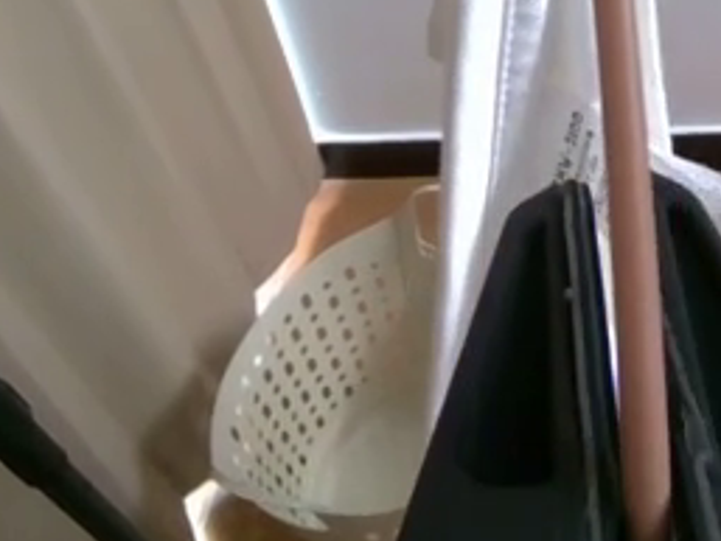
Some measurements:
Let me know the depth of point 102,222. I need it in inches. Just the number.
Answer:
40.0
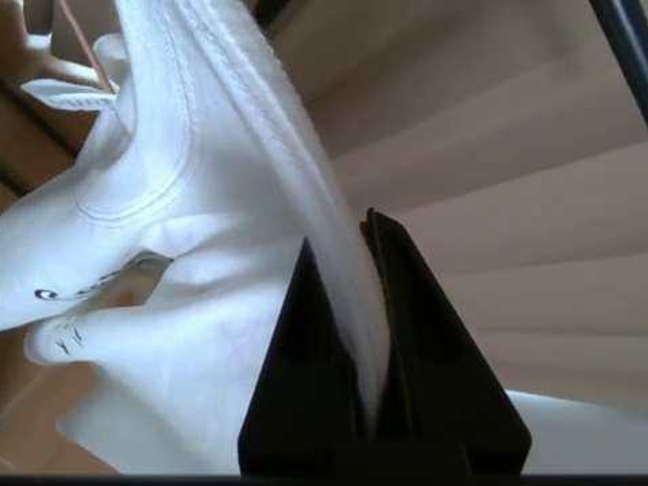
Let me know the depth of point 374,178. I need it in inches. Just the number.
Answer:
34.0
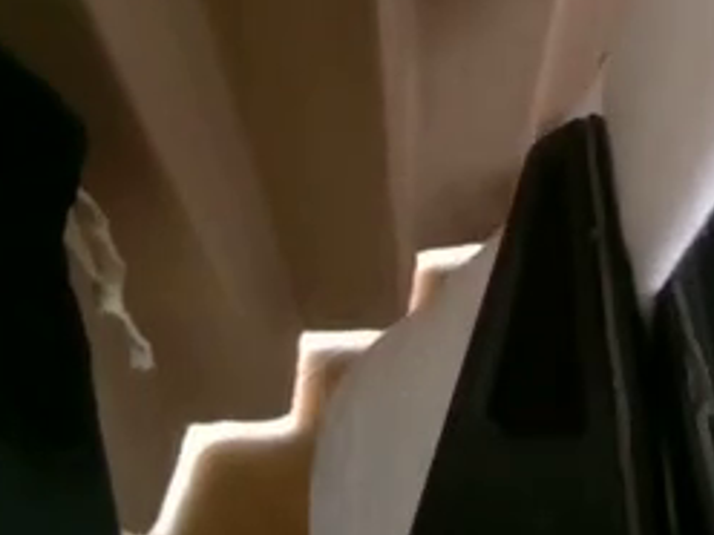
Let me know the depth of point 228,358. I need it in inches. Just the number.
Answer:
42.1
